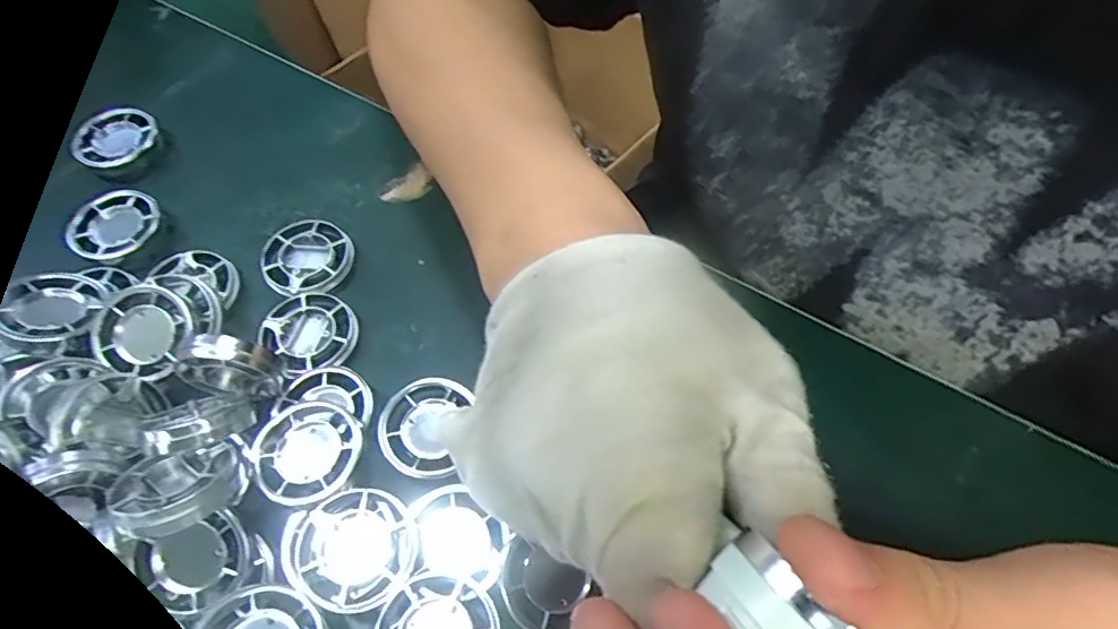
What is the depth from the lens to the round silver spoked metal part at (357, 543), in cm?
22.0
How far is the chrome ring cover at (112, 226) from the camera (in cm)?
29.8
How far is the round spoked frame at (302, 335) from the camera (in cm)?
27.1
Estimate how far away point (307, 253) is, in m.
0.287
